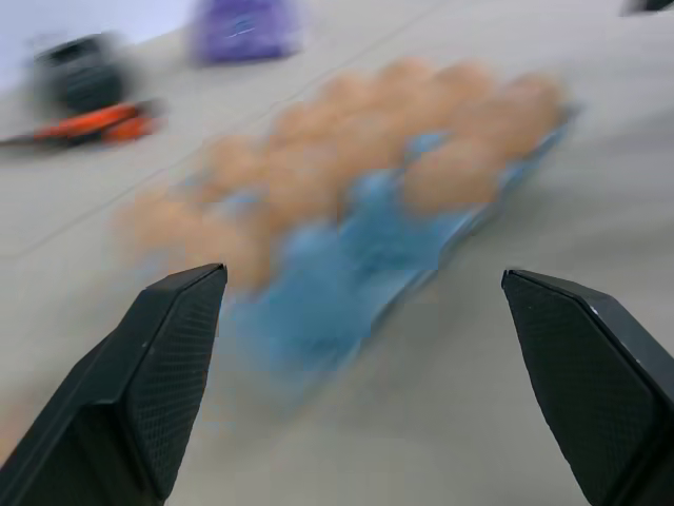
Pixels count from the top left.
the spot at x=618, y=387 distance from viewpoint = 2.5 in
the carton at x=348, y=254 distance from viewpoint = 7.0 in
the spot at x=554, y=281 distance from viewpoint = 3.4 in
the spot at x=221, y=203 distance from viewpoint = 7.9 in
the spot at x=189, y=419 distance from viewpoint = 3.0 in
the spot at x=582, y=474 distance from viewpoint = 2.8 in
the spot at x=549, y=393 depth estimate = 3.2 in
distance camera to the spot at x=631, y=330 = 2.6 in
